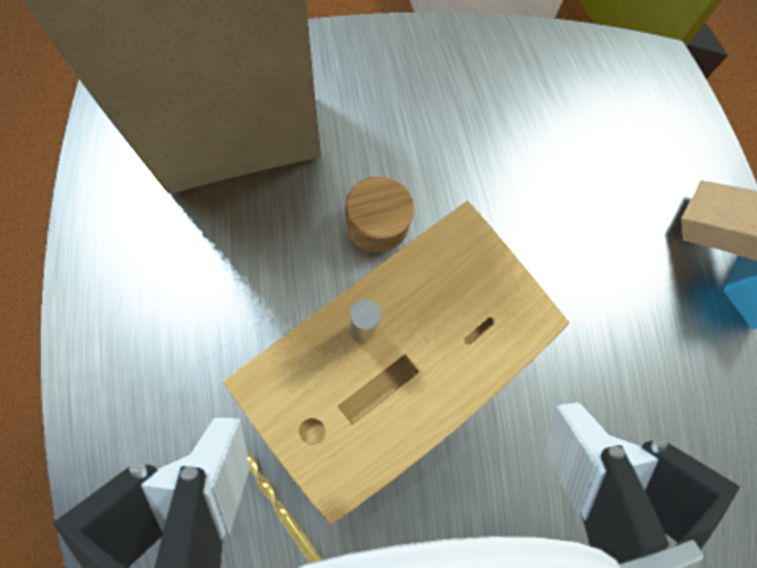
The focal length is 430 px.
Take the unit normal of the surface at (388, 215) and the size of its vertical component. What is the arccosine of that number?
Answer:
0 degrees
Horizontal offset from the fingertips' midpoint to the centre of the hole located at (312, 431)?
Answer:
0.032 metres
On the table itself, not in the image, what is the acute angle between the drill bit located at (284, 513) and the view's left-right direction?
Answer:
57 degrees
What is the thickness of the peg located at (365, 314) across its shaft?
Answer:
0.011 metres
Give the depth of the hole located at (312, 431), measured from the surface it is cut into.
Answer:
0.006 metres
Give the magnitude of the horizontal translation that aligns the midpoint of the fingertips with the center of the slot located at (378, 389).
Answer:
0.018 metres
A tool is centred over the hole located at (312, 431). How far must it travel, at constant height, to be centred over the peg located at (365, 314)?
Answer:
0.049 metres
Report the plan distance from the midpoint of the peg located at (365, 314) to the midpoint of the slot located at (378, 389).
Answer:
0.027 metres
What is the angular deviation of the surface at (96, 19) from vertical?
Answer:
0 degrees
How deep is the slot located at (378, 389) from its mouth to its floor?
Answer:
0.012 metres
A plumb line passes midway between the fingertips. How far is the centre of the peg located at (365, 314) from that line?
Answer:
0.045 metres
